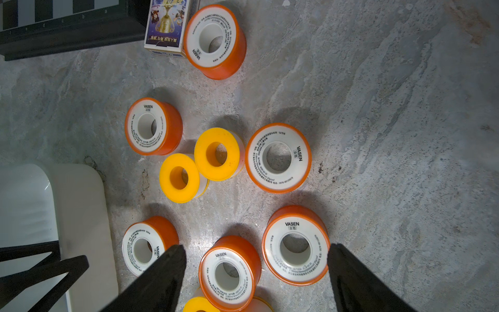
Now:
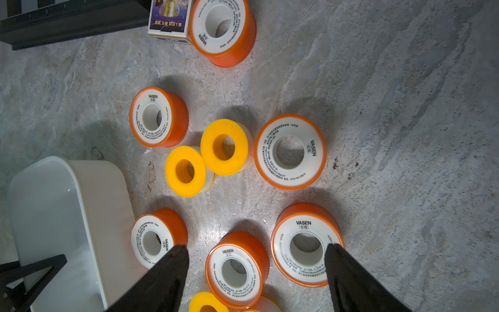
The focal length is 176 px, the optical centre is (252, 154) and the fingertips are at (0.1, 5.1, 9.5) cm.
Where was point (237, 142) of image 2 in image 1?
[229, 149]
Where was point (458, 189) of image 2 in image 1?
[429, 189]
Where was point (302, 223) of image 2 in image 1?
[290, 224]
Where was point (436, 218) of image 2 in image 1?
[411, 215]
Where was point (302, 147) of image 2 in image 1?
[290, 153]
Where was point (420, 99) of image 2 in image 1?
[392, 109]
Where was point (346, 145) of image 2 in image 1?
[329, 151]
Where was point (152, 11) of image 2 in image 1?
[148, 28]
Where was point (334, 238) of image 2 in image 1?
[321, 238]
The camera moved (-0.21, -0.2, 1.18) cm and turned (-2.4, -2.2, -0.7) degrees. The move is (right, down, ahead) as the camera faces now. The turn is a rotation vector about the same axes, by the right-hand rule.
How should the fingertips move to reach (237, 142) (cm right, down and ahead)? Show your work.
Match in image 1: (229, 149)
Lens distortion: small
Corrected for the turn = (229, 149) rotated by (2.4, 2.2, 0.7) degrees = (236, 141)
Shift in x = 236 - 237 = -1 px, too small to triangulate
Estimated depth ≈ 18.4 cm
Right of the camera = (x - centre x) * depth / focal length = (237 - 252) * 18.4 / 176 = -1.6 cm
Down from the camera = (y - centre y) * depth / focal length = (142 - 154) * 18.4 / 176 = -1.3 cm
Offset = (right, down, depth) - fingertips = (-1.6, -1.3, 18.4) - (0.1, 5.1, 9.5) = (-1.7, -6.4, 8.9) cm
Between the fingers? no
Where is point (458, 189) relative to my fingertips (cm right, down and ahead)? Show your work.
Match in image 1: (429, 189)
Lens distortion: small
Corrected for the turn = (429, 189) rotated by (2.4, 2.2, 0.7) degrees = (441, 185)
Shift in x = 441 - 458 = -17 px
Pixels from centre = 441 - 252 = 189 px
Depth = (focal length * move right - pixels from centre * move ahead) / shift = (176 * (-0.21) - 189 * 1.18) / (-17) = (-36.96 - 223.02) / (-17) = -259.98 / (-17) = 15.3 cm
Right of the camera ≈ 18.0 cm
Down from the camera ≈ 2.9 cm
Offset = (right, down, depth) - fingertips = (18.0, 2.9, 15.3) - (0.1, 5.1, 9.5) = (17.9, -2.2, 5.8) cm
Between the fingers? no
